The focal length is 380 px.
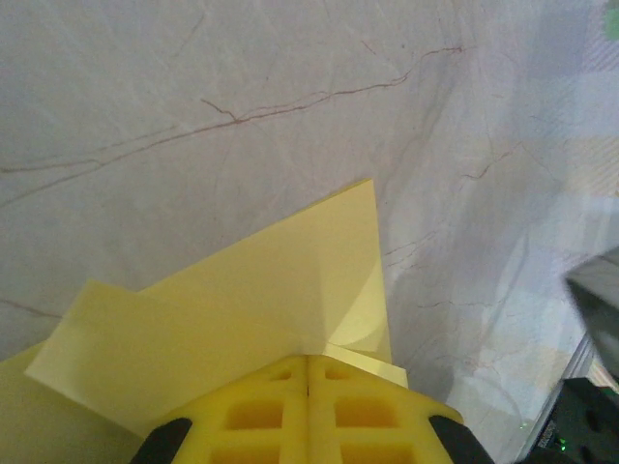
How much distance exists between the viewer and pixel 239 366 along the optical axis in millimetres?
78

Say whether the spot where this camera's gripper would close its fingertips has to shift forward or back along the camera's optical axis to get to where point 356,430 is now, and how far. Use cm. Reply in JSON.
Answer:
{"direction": "back", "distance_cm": 3.2}

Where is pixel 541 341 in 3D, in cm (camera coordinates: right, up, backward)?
(18.9, -8.6, -29.9)

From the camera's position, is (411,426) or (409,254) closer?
(411,426)

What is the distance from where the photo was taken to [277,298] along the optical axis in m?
0.085

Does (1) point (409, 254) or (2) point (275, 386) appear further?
(1) point (409, 254)

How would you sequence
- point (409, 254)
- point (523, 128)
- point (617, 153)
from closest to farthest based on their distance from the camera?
point (409, 254)
point (523, 128)
point (617, 153)

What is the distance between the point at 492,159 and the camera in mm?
165

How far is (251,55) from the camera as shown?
0.232 ft

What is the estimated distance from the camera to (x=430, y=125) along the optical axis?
122 millimetres

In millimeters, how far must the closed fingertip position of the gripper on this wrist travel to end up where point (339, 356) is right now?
14

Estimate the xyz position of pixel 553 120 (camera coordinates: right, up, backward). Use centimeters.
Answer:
(15.0, 6.8, -22.5)

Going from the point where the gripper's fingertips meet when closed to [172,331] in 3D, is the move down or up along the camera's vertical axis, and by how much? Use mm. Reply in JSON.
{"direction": "up", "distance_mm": 18}

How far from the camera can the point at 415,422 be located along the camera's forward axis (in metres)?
0.062

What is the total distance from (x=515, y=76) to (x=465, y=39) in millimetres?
55

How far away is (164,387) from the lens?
67mm

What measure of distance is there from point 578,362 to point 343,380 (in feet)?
1.794

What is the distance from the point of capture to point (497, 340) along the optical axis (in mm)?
213

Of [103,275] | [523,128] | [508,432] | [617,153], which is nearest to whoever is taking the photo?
[103,275]

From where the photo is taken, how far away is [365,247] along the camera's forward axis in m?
0.106

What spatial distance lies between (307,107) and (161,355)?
5.8 centimetres

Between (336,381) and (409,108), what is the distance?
7.9 centimetres

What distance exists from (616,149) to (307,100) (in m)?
0.506

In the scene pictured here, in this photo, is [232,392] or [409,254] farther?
[409,254]

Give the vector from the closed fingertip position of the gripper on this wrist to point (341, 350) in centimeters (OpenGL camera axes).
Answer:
(1.0, 0.3, -1.1)

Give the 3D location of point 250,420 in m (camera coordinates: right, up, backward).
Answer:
(-0.010, -0.036, -0.073)

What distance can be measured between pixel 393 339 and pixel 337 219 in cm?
5.4
